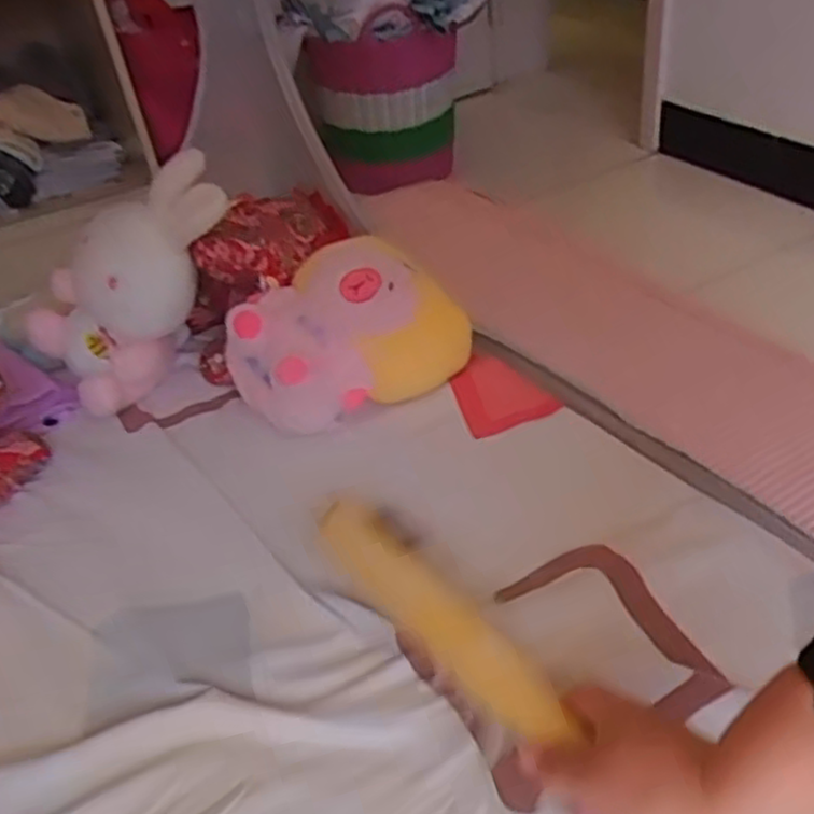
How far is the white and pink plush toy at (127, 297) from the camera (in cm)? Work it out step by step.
Edge pixels: (226, 192), (80, 400)
Real size ≈ 24.2 cm
Size in the image = √((226 − 80)² + (400 − 192)²) = 254 px
Focal length ≈ 800 px
Depth = focal length × real size / size in the image = 800 × 24.2 / 254 = 76.2 cm
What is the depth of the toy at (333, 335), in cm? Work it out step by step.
Edge pixels: (247, 406), (436, 282)
Real size ≈ 21.3 cm
Size in the image = √((436 − 247)² + (406 − 282)²) = 226 px
Depth = focal length × real size / size in the image = 800 × 21.3 / 226 = 75.4 cm
